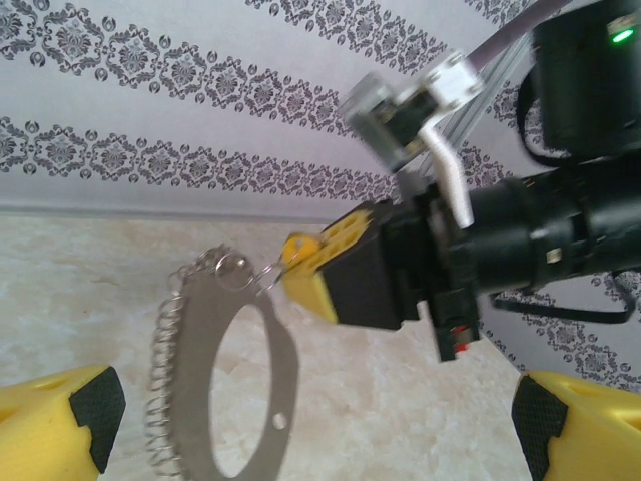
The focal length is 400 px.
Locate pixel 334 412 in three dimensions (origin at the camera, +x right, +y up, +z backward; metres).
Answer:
(0.023, -0.189, -0.442)

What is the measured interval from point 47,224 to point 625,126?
1.798 feet

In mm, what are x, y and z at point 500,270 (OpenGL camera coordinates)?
(90, -13, -190)

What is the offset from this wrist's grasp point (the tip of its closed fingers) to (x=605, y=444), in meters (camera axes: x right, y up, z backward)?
(0.049, 0.000, 0.027)

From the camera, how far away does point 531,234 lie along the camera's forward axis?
0.183 metres

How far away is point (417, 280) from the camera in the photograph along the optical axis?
0.204 metres

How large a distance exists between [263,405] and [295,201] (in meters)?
0.424

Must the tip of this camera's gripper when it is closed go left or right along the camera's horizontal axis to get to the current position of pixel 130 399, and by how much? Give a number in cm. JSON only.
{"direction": "left", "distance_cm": 16.8}

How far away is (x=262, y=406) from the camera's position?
0.409 m

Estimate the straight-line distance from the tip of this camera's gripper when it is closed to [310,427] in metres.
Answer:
0.357

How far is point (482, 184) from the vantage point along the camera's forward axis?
81.0 cm

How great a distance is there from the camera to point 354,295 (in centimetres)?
20.6

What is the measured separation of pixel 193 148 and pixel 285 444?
40.9 cm

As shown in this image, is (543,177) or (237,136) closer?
(543,177)

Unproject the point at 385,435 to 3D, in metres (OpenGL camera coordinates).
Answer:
(0.081, -0.218, -0.447)

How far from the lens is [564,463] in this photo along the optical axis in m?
0.077

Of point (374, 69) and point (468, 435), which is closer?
point (468, 435)

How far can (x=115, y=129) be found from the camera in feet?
1.617

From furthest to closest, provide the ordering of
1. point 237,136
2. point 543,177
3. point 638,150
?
point 237,136 → point 543,177 → point 638,150

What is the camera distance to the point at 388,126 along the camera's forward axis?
169 mm

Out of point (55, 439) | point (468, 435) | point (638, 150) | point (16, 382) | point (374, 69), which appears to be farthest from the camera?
point (374, 69)

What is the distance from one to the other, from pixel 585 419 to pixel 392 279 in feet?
0.445

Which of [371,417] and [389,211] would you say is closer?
[389,211]

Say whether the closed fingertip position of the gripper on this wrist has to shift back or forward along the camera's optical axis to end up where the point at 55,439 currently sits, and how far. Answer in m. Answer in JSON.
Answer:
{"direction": "back", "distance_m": 0.021}

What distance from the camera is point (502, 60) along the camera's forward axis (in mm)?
752

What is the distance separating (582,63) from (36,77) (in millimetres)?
491

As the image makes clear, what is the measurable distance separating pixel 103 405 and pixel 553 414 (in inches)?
3.82
